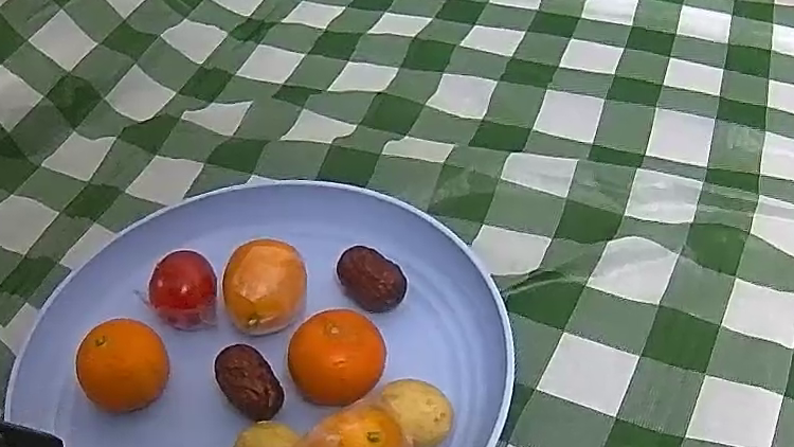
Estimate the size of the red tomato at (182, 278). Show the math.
True size ≈ 3.4 cm
Endpoints: (182, 250), (182, 328)
Size in pixels = 328 - 250 = 78 px
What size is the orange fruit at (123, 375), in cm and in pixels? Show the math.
True size ≈ 3.6 cm
Endpoints: (112, 320), (130, 410)
Size in pixels = sqrt((130 - 112)^2 + (410 - 320)^2) = 92 px
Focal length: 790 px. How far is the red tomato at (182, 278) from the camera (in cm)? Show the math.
Depth = focal length * true size / size in pixels = 790 * 3.4 / 78 = 34.4 cm
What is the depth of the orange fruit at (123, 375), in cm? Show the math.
Depth = focal length * true size / size in pixels = 790 * 3.6 / 92 = 30.9 cm
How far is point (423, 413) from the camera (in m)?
0.28
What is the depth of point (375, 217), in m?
0.35
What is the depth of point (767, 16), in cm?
45.3
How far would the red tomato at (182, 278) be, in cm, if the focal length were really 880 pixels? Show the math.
Depth = focal length * true size / size in pixels = 880 * 3.4 / 78 = 38.4 cm
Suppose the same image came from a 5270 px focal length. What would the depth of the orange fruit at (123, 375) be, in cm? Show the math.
Depth = focal length * true size / size in pixels = 5270 * 3.6 / 92 = 206.2 cm
